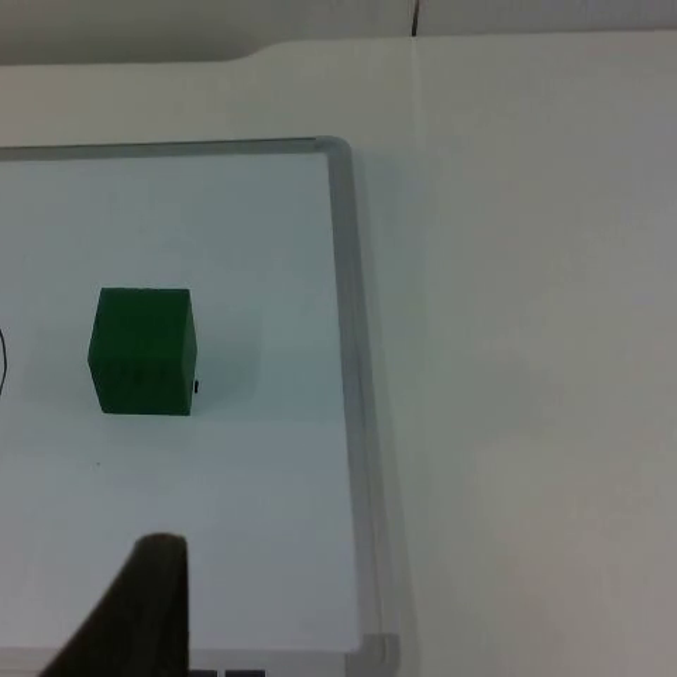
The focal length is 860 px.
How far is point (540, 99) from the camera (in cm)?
63.0
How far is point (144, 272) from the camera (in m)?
0.54
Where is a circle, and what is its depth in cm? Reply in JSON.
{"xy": [0, 371], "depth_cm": 49.6}
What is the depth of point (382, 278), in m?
0.53
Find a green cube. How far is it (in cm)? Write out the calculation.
Pixel: (143, 350)
Edges: (141, 413), (144, 287)
Apparent size = √((144 - 141)² + (413 - 287)²) = 126 px
Real size ≈ 6.8 cm
Depth = focal length · real size / apparent size = 860 · 6.8 / 126 = 46.4 cm
